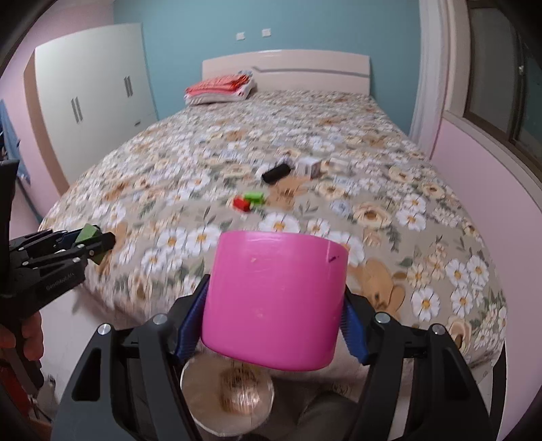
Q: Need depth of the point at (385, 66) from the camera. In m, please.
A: Its depth is about 1.381 m.
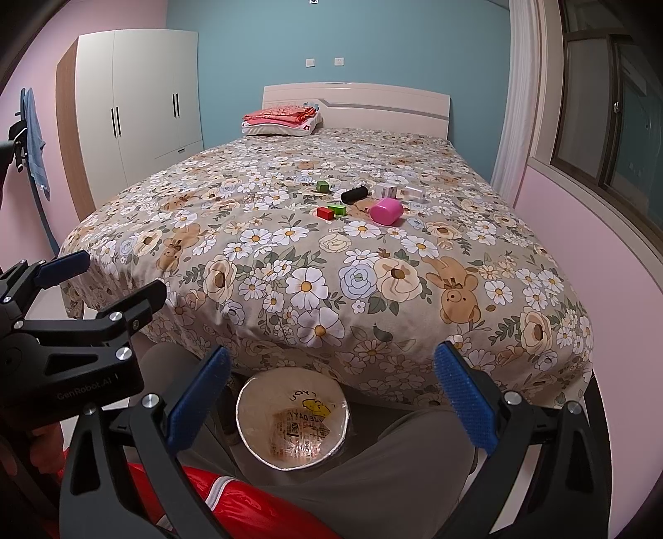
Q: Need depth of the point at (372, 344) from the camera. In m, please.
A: Its depth is about 0.396 m.
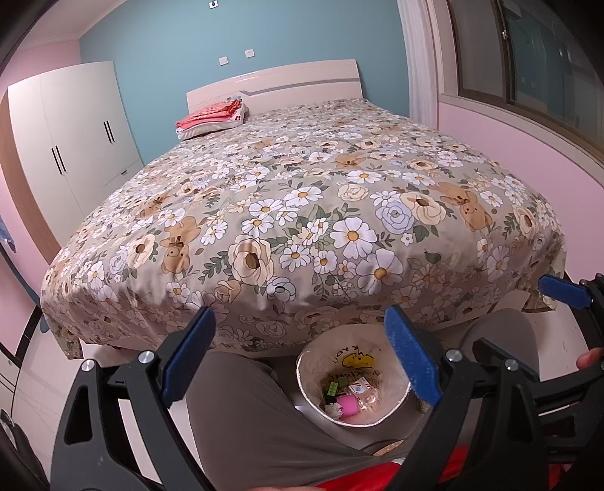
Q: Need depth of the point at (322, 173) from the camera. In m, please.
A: Its depth is about 0.571 m.
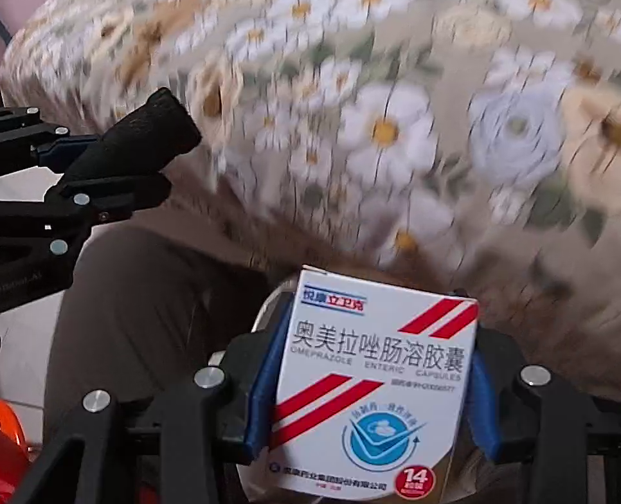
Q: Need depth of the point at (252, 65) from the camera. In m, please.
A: Its depth is about 0.315 m.
